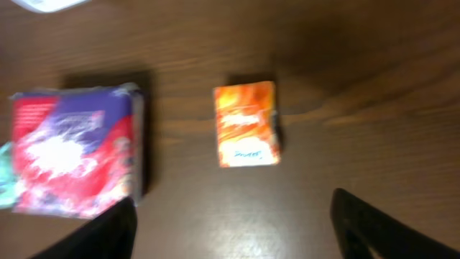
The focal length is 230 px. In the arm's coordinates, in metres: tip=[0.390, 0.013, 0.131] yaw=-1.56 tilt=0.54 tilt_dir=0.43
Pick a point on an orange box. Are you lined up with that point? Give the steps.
Orange box: pixel (248, 146)
Where the gripper would land: (261, 172)
Error right in the picture ≈ -0.008 m
Error up in the picture ≈ 0.026 m
Picture right, in the arm's axes = (cos(yaw), sin(yaw)) = (cos(-1.56), sin(-1.56)) = (0.011, -1.000)
Picture up, in the arm's axes = (-sin(yaw), cos(yaw)) = (1.000, 0.011)
Move = error right × picture right + error up × picture up = -0.008 × (0.011, -1.000) + 0.026 × (1.000, 0.011) = (0.026, 0.008) m
New position = tip + move = (0.390, 0.013) + (0.026, 0.008) = (0.416, 0.021) m
Distance to move = √(0.026² + 0.008²) = 0.027 m
Lined up (within 0.02 m)? 0.027 ≥ 0.02, so no
